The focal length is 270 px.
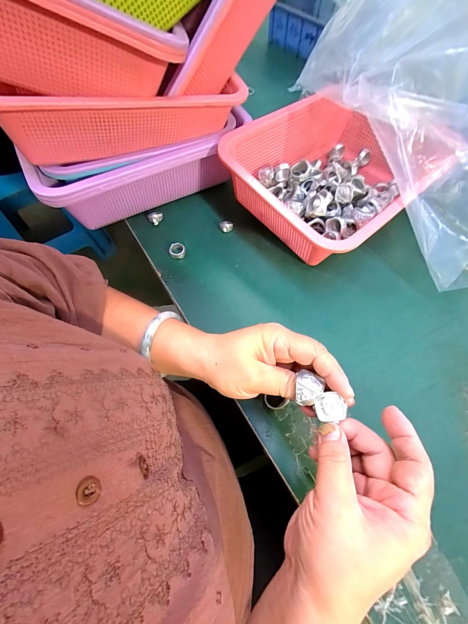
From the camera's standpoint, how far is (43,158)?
0.304m

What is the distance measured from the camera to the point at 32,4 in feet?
0.672

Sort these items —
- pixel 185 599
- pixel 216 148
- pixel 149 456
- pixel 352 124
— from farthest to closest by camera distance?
1. pixel 352 124
2. pixel 216 148
3. pixel 149 456
4. pixel 185 599

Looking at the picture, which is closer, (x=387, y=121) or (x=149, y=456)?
(x=149, y=456)

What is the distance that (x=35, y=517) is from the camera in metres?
0.125

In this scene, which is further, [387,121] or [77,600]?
[387,121]

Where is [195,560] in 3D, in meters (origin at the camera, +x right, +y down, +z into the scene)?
(-0.025, 0.159, 0.163)

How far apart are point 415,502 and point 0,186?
1237mm

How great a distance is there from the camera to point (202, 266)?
1.250ft

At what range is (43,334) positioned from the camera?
17.7cm

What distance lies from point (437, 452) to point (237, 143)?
0.429 metres

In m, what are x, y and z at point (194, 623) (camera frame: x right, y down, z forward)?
(-0.021, 0.168, 0.136)

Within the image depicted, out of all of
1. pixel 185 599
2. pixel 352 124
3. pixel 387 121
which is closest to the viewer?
pixel 185 599

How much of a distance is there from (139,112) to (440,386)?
44.9 cm

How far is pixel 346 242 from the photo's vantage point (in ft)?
1.002

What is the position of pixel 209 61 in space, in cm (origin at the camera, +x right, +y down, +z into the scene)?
(-2.9, -27.7, 31.3)

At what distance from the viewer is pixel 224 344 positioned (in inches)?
8.69

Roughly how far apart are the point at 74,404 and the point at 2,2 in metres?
0.299

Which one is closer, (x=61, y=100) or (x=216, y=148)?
(x=61, y=100)

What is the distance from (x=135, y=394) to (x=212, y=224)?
0.987ft

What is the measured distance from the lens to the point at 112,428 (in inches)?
6.74

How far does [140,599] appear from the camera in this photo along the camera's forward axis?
129 mm

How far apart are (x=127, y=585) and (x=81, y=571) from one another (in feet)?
0.081
